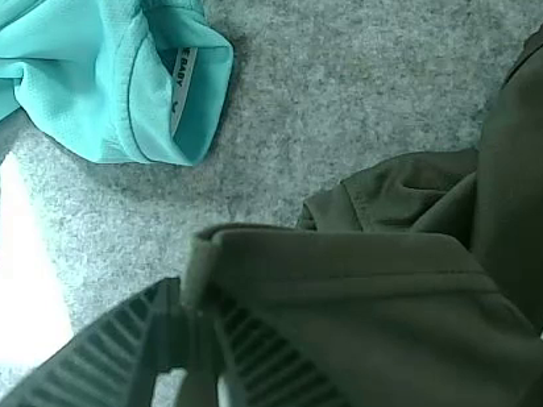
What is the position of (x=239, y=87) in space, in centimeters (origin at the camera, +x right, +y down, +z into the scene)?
(-1.5, -5.3, 27.0)

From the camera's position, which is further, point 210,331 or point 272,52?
point 272,52

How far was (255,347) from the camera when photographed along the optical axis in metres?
0.111

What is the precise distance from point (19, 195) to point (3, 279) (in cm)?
4.0

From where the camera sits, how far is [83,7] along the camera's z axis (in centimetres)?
22.4

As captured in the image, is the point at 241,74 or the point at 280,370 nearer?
the point at 280,370

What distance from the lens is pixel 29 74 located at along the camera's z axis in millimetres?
250

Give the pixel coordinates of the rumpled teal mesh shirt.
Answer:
(27,52)

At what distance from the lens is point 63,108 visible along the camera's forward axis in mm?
255

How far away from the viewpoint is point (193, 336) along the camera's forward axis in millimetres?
124

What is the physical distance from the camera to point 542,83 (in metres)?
0.216

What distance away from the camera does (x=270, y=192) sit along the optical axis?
259mm

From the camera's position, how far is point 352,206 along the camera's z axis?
24.2 cm

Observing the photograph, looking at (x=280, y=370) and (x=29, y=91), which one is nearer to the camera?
(x=280, y=370)

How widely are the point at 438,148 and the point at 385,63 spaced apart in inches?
1.74

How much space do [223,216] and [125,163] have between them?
2.10 inches

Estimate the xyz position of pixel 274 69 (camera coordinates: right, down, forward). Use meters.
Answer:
(0.001, -0.061, 0.270)

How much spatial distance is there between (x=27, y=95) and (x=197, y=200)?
88 millimetres
